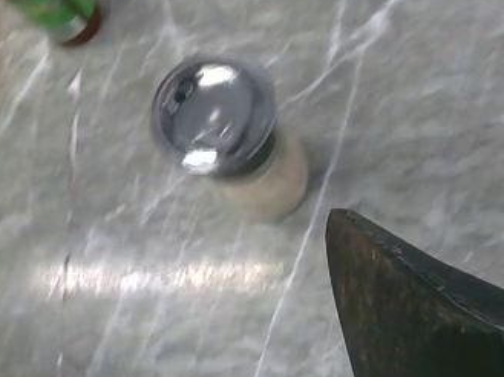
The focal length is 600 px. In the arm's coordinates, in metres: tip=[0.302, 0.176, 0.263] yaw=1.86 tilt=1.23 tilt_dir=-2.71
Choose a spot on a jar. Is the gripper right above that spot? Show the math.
Jar: at (213, 112)
Spot straight below the gripper: (313, 304)
Error right in the image ≈ -0.022 m
Error up in the image ≈ 0.081 m
Image right, in the arm's axes = (cos(yaw), sin(yaw)) = (cos(1.86), sin(1.86)) = (-0.285, 0.958)
Image up, in the arm's axes = (-sin(yaw), cos(yaw)) = (-0.958, -0.285)
Move = error right × image right + error up × image up = -0.022 × (-0.285, 0.958) + 0.081 × (-0.958, -0.285) = (-0.071, -0.044) m
Target = tip + move = (0.302, 0.176) + (-0.071, -0.044) = (0.231, 0.132) m
Distance to move = √((-0.071)² + (-0.044)²) = 0.084 m
Lined up (within 0.02 m)? 0.084 ≥ 0.02, so no
